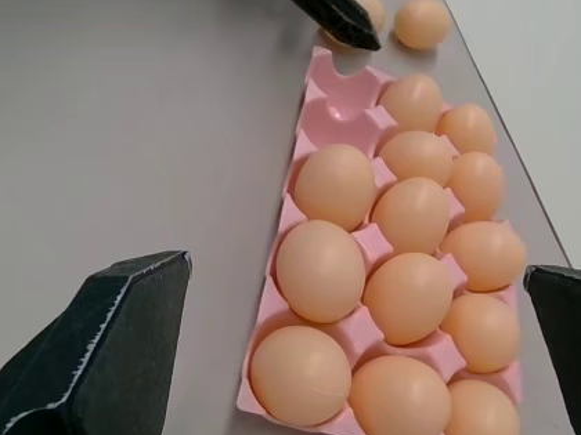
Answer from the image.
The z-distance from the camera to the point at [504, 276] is 0.28 m.
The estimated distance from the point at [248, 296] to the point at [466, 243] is 0.12 m.
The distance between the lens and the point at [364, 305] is 0.25 m.
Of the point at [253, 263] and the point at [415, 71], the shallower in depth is the point at [253, 263].
